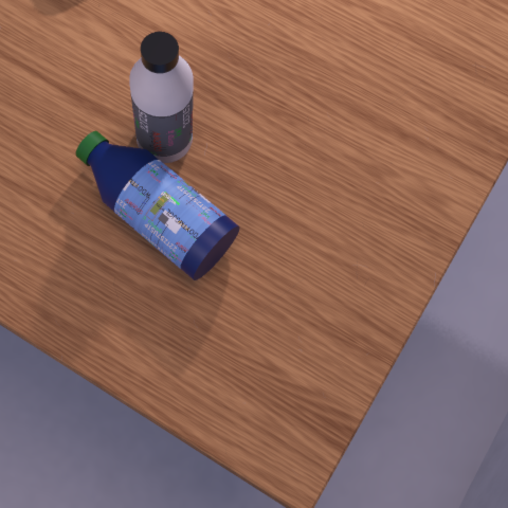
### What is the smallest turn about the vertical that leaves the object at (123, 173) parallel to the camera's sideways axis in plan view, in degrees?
41

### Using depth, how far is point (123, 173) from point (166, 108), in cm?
7.1

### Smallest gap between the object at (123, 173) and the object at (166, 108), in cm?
0.7

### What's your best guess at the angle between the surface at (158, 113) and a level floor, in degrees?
90

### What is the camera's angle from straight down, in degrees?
19

